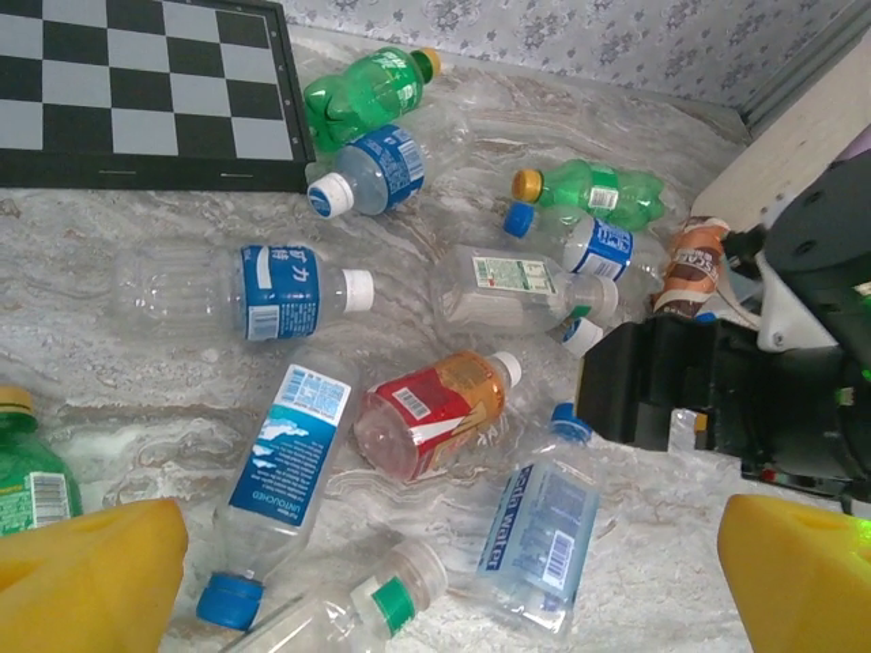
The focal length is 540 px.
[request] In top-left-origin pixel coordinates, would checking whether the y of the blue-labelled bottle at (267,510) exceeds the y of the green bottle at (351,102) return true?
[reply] yes
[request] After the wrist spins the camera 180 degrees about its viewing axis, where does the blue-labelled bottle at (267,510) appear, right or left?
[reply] right
